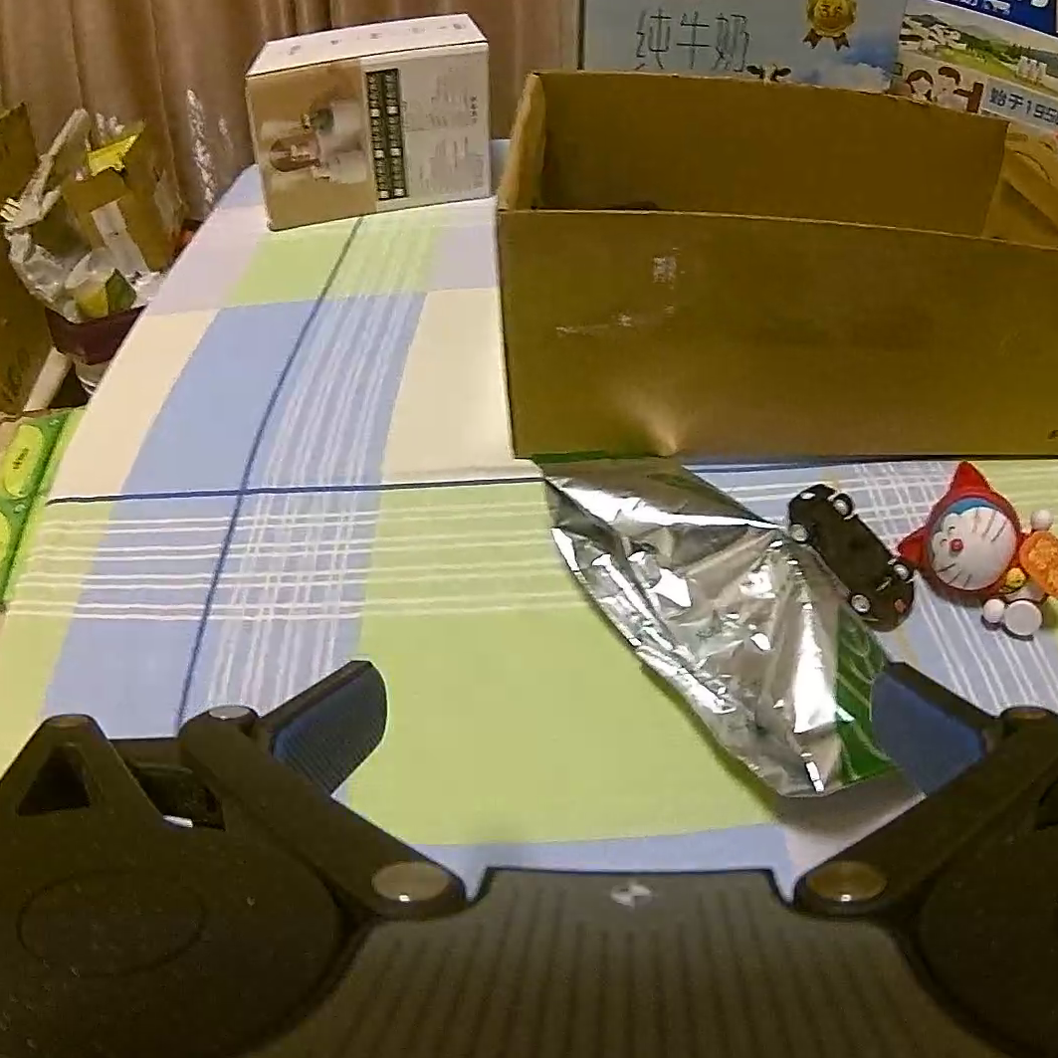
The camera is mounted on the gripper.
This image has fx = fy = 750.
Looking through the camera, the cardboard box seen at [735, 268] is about 10.9 in away.
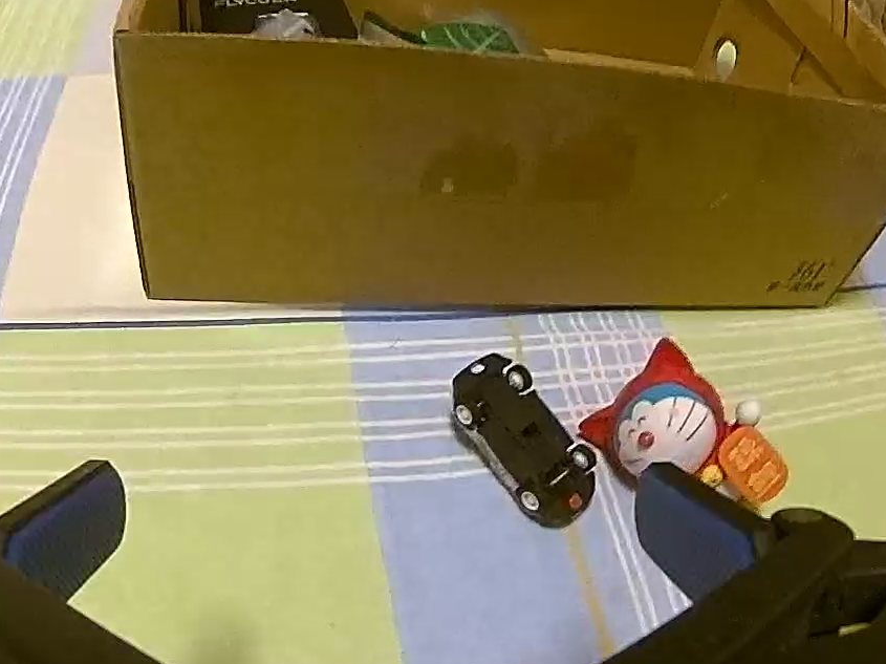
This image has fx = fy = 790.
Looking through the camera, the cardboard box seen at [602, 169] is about 10.7 in away.
